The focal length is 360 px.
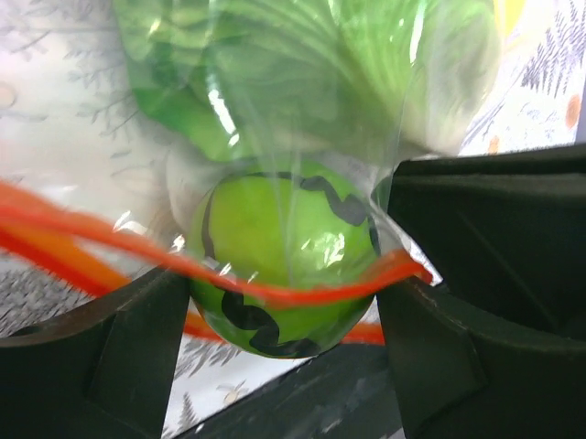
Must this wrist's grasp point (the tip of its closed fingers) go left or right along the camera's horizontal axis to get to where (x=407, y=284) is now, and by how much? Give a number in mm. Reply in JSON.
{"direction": "right", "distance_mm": 39}

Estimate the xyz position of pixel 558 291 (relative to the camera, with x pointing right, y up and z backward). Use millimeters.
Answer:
(88, -22, -115)

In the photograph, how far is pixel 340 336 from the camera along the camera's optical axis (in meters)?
0.130

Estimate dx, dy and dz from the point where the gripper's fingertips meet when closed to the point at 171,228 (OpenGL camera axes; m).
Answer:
(-0.052, 0.015, -0.019)

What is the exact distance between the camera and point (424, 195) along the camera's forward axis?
0.455 feet

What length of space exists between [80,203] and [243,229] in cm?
7.5

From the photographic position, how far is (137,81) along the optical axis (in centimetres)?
13.5

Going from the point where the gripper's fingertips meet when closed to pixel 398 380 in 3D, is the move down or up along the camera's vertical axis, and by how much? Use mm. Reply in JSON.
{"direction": "down", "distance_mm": 33}

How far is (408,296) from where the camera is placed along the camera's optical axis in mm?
106

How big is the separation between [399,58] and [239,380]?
0.187 m

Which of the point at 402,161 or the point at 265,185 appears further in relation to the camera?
the point at 402,161

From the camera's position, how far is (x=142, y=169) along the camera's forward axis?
0.156 meters

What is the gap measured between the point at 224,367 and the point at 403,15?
188 millimetres

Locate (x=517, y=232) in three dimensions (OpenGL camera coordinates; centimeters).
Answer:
(7.7, -0.3, -11.8)

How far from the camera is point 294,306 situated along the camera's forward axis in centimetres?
11.4

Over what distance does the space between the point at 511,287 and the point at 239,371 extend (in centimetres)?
15.1

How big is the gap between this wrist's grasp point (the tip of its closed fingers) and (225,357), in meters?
0.085

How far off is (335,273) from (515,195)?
0.062 meters

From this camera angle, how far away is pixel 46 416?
6.2cm

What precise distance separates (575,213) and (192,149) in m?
0.142

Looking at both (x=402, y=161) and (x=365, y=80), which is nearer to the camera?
(x=365, y=80)

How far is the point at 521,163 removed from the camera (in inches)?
5.10

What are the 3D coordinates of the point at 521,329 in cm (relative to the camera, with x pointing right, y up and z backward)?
(5.1, -2.3, -7.7)

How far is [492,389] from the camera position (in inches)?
2.49
